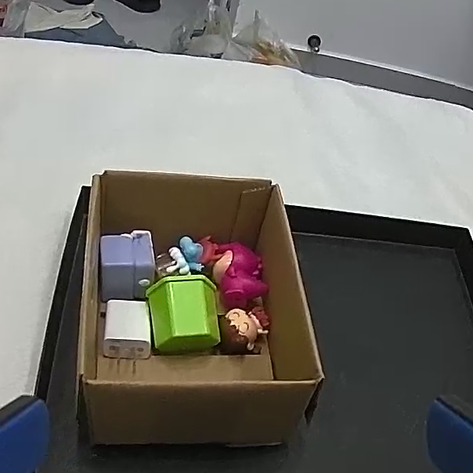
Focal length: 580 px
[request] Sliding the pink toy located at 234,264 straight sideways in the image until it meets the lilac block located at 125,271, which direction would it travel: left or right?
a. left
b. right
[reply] a
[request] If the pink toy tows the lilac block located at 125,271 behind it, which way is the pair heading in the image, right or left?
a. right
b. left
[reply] a
